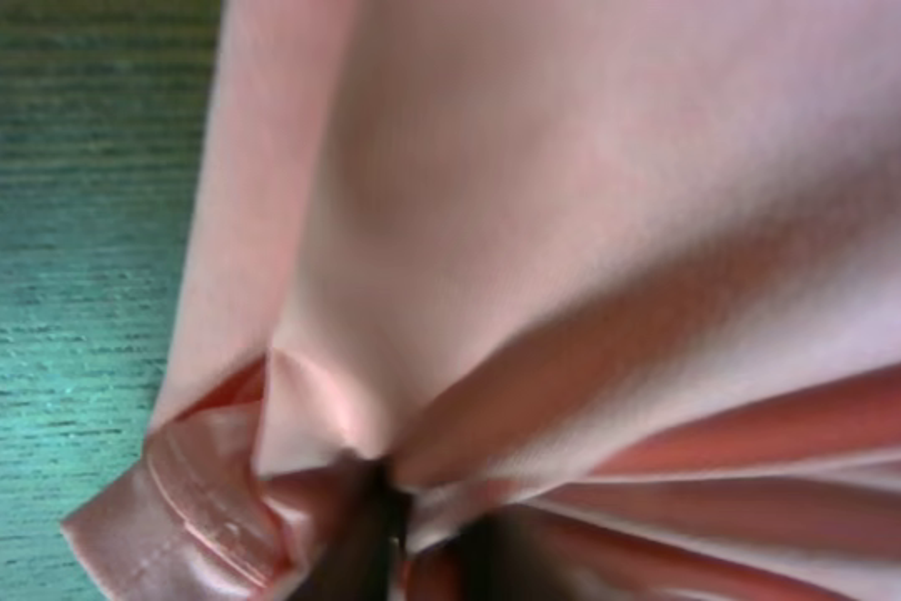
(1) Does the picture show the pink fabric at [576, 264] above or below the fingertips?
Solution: above
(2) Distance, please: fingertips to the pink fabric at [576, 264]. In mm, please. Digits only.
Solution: 48
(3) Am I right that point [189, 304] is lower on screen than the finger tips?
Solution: no
